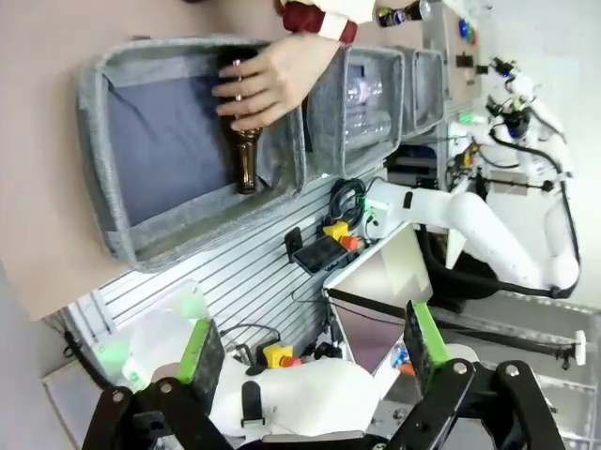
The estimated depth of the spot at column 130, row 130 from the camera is 13.3 inches.
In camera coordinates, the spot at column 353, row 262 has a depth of 41.5 inches.
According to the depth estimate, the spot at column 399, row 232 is 49.7 inches from the camera.
